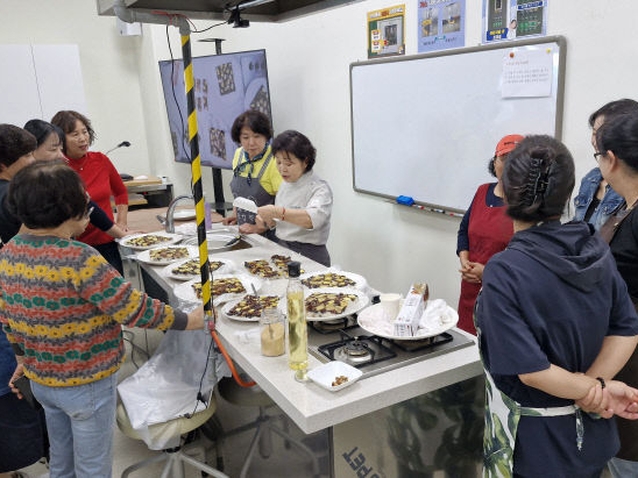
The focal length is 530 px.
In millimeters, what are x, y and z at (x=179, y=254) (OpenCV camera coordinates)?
(-645, 70, 2514)

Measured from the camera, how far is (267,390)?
1416 mm

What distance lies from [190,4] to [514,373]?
55.4 inches

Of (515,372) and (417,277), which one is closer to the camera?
(515,372)

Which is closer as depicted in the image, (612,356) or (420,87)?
(612,356)

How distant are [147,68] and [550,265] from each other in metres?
5.56

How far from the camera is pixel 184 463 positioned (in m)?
2.32

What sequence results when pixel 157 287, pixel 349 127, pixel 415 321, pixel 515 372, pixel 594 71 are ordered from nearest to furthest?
pixel 515 372 < pixel 415 321 < pixel 594 71 < pixel 157 287 < pixel 349 127

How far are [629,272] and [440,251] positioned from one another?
5.28 feet

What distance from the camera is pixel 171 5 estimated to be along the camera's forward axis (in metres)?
1.62

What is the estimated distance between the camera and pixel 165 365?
198 cm

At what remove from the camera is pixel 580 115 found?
2.18 metres

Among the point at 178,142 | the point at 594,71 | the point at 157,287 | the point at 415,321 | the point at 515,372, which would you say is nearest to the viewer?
the point at 515,372

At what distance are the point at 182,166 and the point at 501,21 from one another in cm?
412

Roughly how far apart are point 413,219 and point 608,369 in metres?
2.03

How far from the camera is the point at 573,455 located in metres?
1.21

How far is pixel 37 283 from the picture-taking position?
1.49 meters

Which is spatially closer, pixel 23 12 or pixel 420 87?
pixel 420 87

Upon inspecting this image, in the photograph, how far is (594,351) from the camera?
1.19 metres

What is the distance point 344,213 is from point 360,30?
1229mm

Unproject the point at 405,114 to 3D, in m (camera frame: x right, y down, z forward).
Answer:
(0.50, -0.72, 3.07)

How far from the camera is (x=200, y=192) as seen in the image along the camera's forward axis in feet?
5.05

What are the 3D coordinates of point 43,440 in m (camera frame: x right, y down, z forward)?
(-1.13, 0.83, 2.25)
